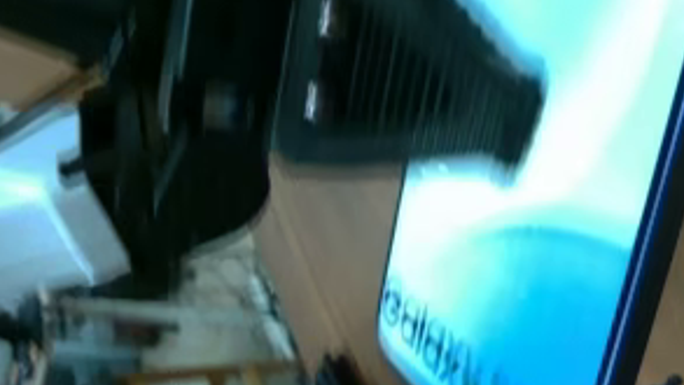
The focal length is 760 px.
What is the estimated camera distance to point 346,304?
2.227ft

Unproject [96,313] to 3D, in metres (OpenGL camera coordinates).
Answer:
(-1.051, -0.519, -3.360)

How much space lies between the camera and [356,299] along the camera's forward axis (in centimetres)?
66.2

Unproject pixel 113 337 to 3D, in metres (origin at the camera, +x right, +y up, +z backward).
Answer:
(-0.971, -0.614, -3.330)

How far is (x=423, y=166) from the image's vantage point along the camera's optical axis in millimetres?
169

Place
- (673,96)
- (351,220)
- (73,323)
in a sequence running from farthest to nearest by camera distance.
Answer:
(73,323) → (351,220) → (673,96)

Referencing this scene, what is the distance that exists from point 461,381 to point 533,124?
5.6 cm

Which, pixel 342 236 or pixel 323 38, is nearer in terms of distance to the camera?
pixel 323 38

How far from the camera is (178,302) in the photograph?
3.522 metres

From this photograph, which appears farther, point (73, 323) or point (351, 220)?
point (73, 323)

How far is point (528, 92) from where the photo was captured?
13.7 centimetres

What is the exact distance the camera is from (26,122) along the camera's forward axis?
0.326 m

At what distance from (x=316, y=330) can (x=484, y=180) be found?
1.948 ft

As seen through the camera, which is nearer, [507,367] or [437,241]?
[507,367]

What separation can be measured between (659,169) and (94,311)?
3.466 metres

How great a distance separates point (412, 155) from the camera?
164 millimetres

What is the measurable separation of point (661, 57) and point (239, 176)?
20.3 centimetres

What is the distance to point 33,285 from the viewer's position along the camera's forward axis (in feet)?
1.014

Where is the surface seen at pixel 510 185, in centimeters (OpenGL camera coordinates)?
(3.2, 0.1, -14.3)

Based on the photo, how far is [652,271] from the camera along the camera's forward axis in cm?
11.7

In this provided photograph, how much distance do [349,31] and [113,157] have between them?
0.479 ft

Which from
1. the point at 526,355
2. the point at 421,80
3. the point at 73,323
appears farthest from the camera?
the point at 73,323

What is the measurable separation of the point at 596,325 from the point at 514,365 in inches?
0.91
